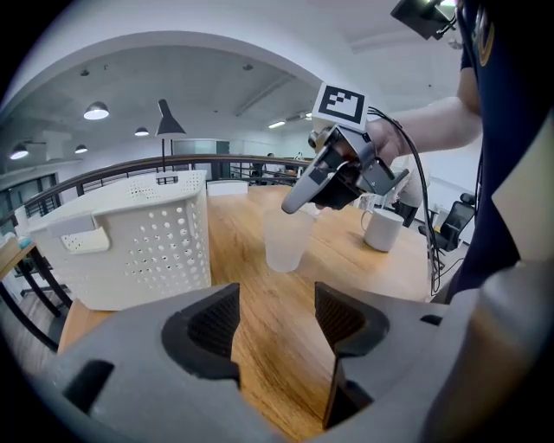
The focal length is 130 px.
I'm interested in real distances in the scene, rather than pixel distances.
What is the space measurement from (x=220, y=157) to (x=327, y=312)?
1266 millimetres

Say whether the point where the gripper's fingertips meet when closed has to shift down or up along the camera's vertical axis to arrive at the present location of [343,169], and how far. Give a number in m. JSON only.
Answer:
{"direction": "up", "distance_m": 0.124}

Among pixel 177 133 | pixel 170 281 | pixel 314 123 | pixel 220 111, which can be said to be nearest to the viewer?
pixel 170 281

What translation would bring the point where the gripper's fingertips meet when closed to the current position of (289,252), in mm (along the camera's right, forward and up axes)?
(11, 81, 6)

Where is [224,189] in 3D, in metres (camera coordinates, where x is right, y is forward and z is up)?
(-0.278, 0.660, 0.162)

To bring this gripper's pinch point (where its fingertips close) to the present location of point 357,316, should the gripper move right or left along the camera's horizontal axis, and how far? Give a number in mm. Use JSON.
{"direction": "right", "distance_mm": 28}

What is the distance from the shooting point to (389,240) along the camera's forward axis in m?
0.263

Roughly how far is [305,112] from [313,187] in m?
5.592

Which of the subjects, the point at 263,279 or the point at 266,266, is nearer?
the point at 263,279

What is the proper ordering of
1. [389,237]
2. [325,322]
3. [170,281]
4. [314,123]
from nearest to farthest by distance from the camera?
[325,322] < [170,281] < [314,123] < [389,237]

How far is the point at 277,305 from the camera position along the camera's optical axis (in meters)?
0.158

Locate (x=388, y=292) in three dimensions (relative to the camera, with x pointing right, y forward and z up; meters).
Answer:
(0.195, 0.170, -0.126)

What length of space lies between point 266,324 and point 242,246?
169 millimetres

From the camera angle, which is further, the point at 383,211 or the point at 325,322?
the point at 383,211

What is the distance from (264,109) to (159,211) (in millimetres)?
6026

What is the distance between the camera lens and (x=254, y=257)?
245 mm

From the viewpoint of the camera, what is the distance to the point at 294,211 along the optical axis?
178 millimetres

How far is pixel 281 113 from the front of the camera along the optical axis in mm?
4438

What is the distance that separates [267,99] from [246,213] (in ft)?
16.961

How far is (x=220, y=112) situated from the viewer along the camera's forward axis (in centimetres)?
410.4

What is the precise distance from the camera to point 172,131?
39.1 centimetres

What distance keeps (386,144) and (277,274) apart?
0.256 meters

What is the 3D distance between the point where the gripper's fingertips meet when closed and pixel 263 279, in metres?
0.101

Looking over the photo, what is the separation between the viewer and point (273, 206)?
538mm

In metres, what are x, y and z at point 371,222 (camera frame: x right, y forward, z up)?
(0.241, 0.290, -0.006)

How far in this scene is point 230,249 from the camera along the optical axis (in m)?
0.258
